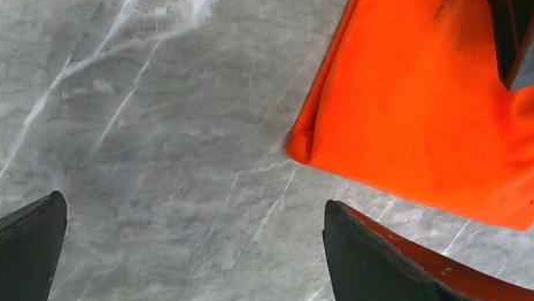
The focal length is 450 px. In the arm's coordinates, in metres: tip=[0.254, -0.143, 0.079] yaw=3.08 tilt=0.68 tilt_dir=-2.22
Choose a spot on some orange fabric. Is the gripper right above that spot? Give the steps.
Orange fabric: pixel (410, 114)
Where the gripper would land: (138, 147)
Offset right in the image: about 0.145 m
Offset up in the image: about 0.009 m
Image right, in the arm's axes = (cos(yaw), sin(yaw)) = (cos(3.08), sin(3.08)) = (-0.998, 0.062)
Image up, in the arm's axes = (-sin(yaw), cos(yaw)) = (-0.062, -0.998)
Move = offset right * image right + offset up * image up = 0.145 * (-0.998, 0.062) + 0.009 * (-0.062, -0.998) = (-0.145, 0.000) m
New position = tip + move = (0.254, -0.143) + (-0.145, 0.000) = (0.109, -0.143) m
Distance to move = sqrt((-0.145)^2 + 0.000^2) = 0.145 m
Lined up (within 0.02 m)? 0.145 >= 0.02, so no
